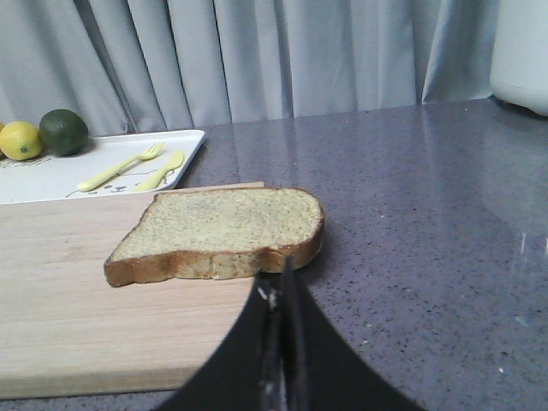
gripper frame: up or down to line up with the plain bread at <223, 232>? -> Down.
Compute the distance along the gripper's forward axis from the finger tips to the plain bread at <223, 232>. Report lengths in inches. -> 6.7 inches.
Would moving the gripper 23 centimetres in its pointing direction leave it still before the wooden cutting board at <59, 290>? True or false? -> False.
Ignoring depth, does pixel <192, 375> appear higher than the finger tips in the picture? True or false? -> False.
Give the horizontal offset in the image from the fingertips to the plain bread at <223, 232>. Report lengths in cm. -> Left: 3.8 centimetres.
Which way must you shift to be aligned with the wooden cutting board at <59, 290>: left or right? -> Left.
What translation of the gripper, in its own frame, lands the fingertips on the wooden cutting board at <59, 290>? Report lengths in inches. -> Left: 5.7 inches, down: 3.4 inches, forward: 5.6 inches.
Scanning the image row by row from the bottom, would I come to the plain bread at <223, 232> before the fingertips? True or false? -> False.
